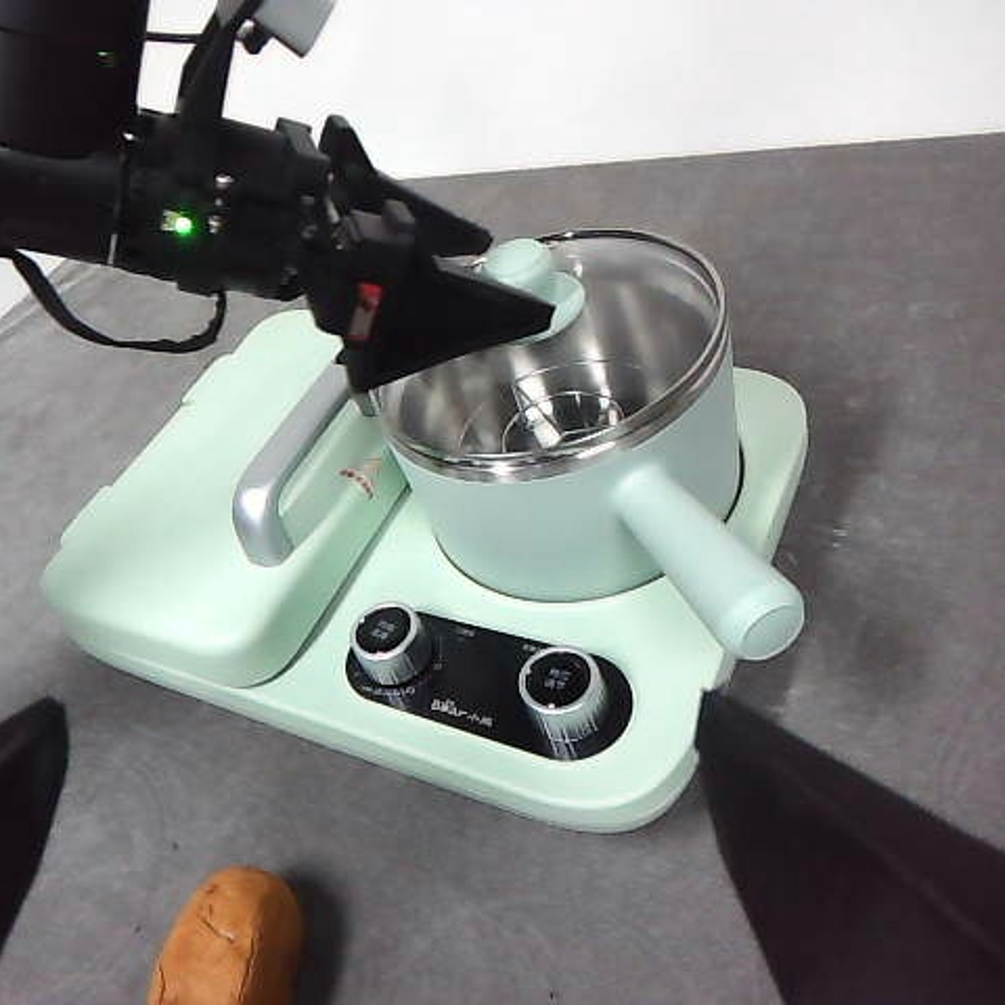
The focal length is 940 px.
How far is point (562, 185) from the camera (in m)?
0.80
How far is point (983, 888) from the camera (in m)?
0.08
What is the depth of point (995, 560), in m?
0.43
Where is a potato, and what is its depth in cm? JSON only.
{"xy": [229, 945], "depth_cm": 37.3}
